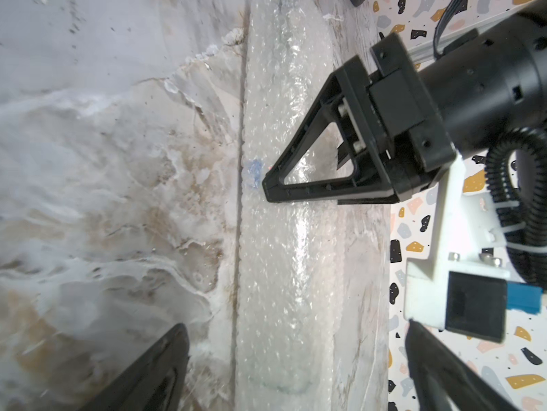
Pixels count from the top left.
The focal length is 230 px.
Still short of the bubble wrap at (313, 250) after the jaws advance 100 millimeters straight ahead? no
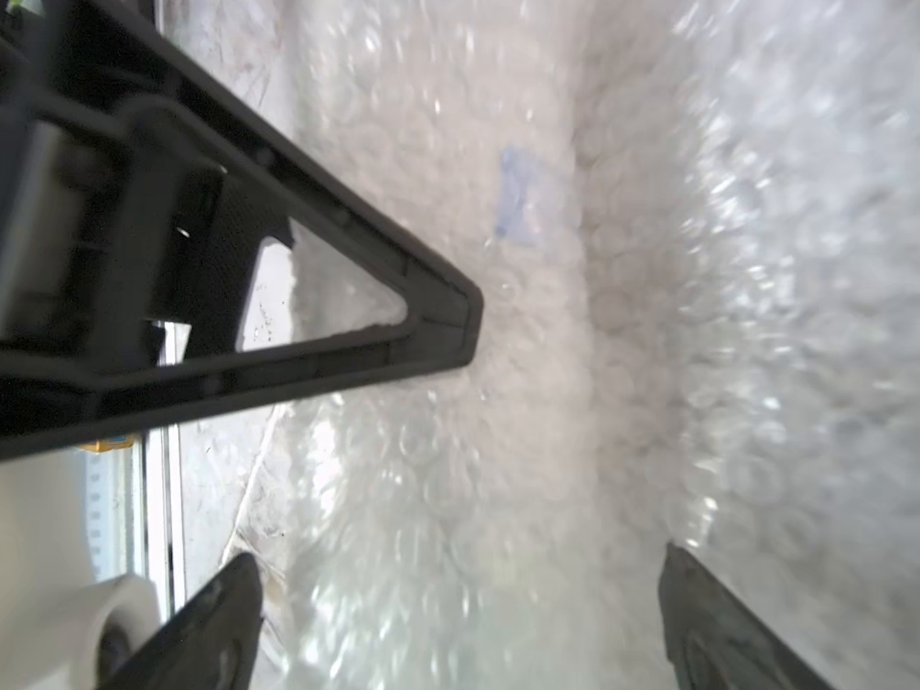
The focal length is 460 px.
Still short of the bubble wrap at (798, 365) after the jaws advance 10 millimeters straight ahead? yes
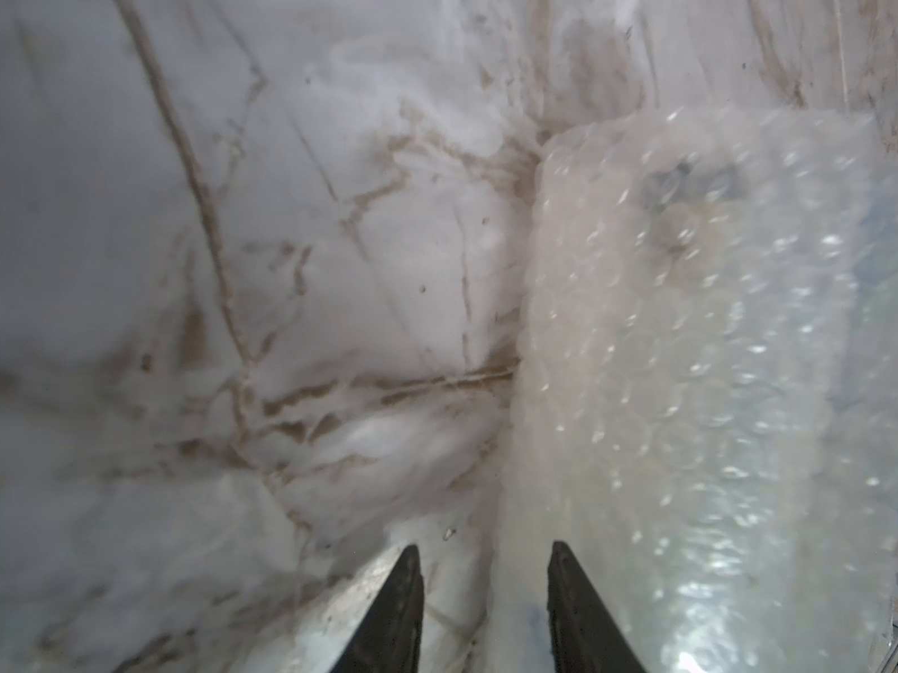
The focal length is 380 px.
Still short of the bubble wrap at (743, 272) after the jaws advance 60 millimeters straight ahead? no
